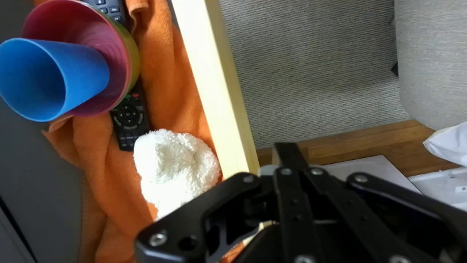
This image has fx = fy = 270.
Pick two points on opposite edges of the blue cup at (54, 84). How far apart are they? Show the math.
Real span ≈ 7.2 cm
Edge pixels: (54, 41), (54, 118)
Span in the image = 118 − 41 = 77 px
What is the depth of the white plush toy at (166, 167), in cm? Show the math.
Real span ≈ 10.0 cm
Edge pixels: (140, 183), (206, 144)
Span in the image = √((206 − 140)² + (183 − 144)²) = 77 px
Distance = focal length × real span / span in the image = 270 × 10.0 / 77 = 35.1 cm
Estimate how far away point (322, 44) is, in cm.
88.3
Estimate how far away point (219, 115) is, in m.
0.21
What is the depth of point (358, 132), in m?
0.99
